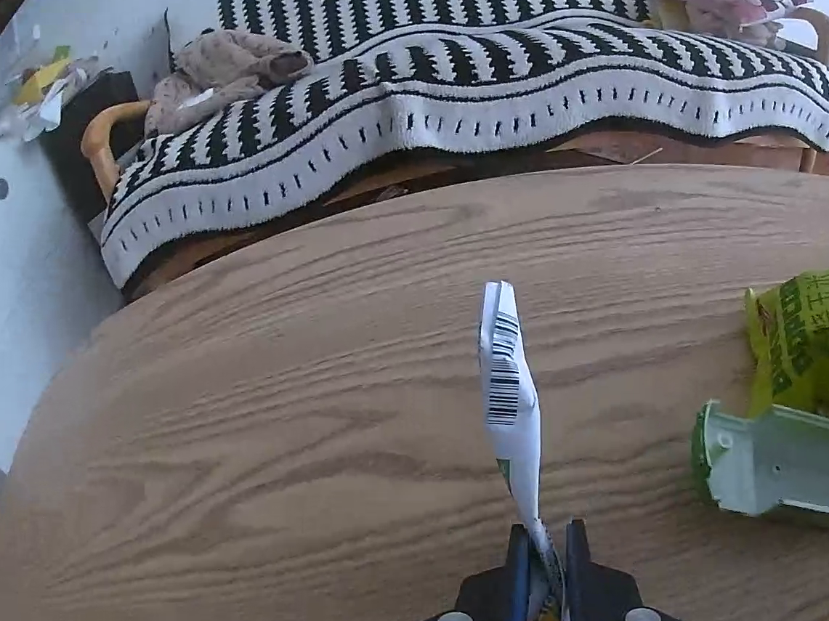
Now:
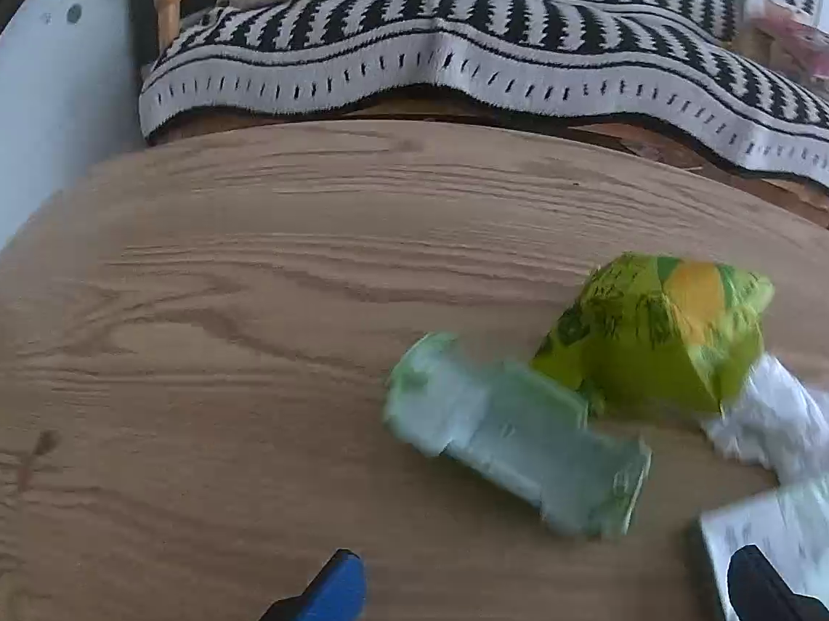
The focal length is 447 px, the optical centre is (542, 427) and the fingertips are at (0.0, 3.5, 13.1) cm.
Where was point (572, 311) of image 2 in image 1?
[799, 344]
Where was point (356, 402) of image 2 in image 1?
[607, 499]
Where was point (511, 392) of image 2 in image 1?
[771, 435]
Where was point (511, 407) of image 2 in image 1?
[773, 448]
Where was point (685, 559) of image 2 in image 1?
out of view
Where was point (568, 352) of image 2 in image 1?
[804, 382]
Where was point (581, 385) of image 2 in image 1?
[813, 406]
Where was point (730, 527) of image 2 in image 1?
out of view
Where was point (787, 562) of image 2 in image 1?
out of view
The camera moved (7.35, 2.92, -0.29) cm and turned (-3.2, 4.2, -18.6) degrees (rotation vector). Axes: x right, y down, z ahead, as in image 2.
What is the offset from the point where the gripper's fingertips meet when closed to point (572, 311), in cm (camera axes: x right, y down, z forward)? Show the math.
In image 1: (799, 344)
Lens distortion: too large to triangulate
Depth by eye ≈ 14.3 cm
Right of the camera = (x - centre x) × depth / focal length = (572 - 542) × 14.3 / 447 = 1.0 cm
Down from the camera = (y - centre y) × depth / focal length = (311 - 427) × 14.3 / 447 = -3.7 cm
From the fingertips = (right, down, depth) - fingertips = (1.0, -3.7, 14.3) - (0.0, 3.5, 13.1) = (1.0, -7.2, 1.2) cm
Between the fingers? no
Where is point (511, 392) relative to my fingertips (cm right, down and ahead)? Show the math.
In image 1: (771, 435)
Lens distortion: too large to triangulate
Depth by eye ≈ 13.7 cm
Right of the camera = (x - centre x) × depth / focal length = (511 - 542) × 13.7 / 447 = -1.0 cm
Down from the camera = (y - centre y) × depth / focal length = (392 - 427) × 13.7 / 447 = -1.1 cm
From the fingertips = (right, down, depth) - fingertips = (-1.0, -1.1, 13.7) - (0.0, 3.5, 13.1) = (-1.0, -4.6, 0.6) cm
Between the fingers? no
